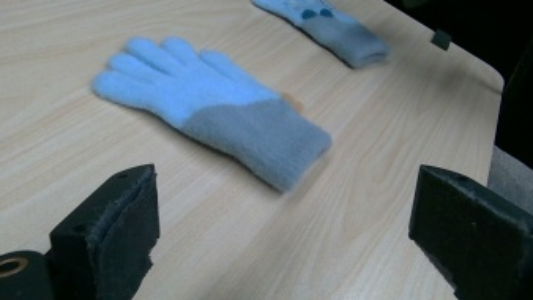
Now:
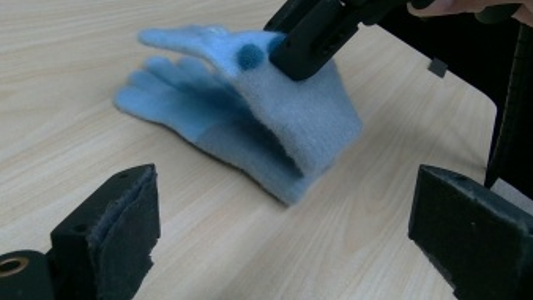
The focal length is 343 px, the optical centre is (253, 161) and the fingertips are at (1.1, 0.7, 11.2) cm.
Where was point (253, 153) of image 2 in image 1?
[243, 139]
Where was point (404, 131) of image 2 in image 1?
[406, 109]
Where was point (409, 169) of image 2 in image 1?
[411, 149]
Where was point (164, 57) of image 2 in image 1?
[147, 38]
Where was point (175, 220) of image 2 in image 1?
[161, 212]
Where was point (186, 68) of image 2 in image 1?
[170, 49]
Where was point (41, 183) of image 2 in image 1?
[14, 179]
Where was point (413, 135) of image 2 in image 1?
[416, 112]
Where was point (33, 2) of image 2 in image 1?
out of view
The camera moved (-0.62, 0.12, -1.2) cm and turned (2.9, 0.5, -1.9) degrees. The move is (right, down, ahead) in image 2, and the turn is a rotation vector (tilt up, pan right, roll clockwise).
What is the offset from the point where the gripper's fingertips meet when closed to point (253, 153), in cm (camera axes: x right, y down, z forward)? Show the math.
In image 1: (243, 139)
Lens distortion: small
Without the rotation = (243, 139) rotated by (-2.9, -0.5, 1.9) degrees = (240, 156)
Parallax in x = 240 - 253 = -13 px
Pixels from centre = 240 - 253 = -13 px
Depth = (focal length * move right - pixels from centre * move ahead) / parallax = (343 * (-0.62) - (-13) * (-1.2)) / (-13) = (-212.66 - 15.6) / (-13) = -228.26 / (-13) = 17.6 cm
Right of the camera = (x - centre x) * depth / focal length = (253 - 253) * 17.6 / 343 = 0.0 cm
Down from the camera = (y - centre y) * depth / focal length = (153 - 161) * 17.6 / 343 = -0.4 cm
From the fingertips = (right, down, depth) - fingertips = (0.0, -0.4, 17.6) - (1.1, 0.7, 11.2) = (-1.1, -1.1, 6.4) cm
Is that point where the fingertips would close? no
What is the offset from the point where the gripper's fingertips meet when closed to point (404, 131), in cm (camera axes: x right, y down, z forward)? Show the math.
In image 1: (406, 109)
Lens distortion: small
Without the rotation = (406, 109) rotated by (-2.9, -0.5, 1.9) degrees = (403, 132)
Parallax in x = 403 - 404 = -1 px, too small to triangulate
Estimated depth ~ 29.1 cm
Right of the camera = (x - centre x) * depth / focal length = (404 - 253) * 29.1 / 343 = 12.8 cm
Down from the camera = (y - centre y) * depth / focal length = (131 - 161) * 29.1 / 343 = -2.5 cm
From the fingertips = (right, down, depth) - fingertips = (12.8, -2.5, 29.1) - (1.1, 0.7, 11.2) = (11.7, -3.2, 17.9) cm
Is that point where the fingertips would close? no
